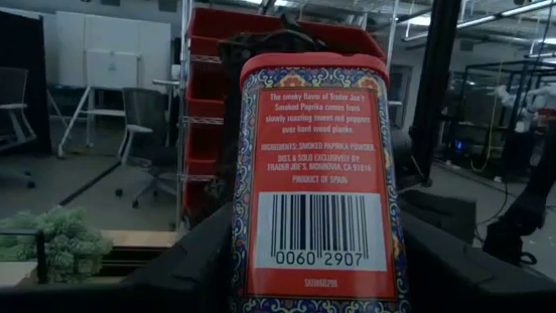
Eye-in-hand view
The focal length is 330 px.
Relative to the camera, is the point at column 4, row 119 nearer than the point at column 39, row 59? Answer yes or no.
yes
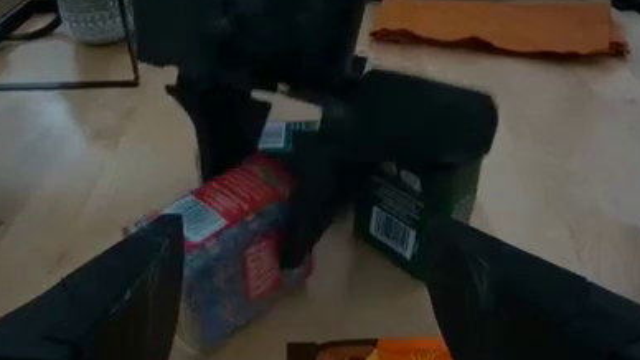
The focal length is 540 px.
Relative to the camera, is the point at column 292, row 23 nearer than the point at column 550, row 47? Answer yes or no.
yes
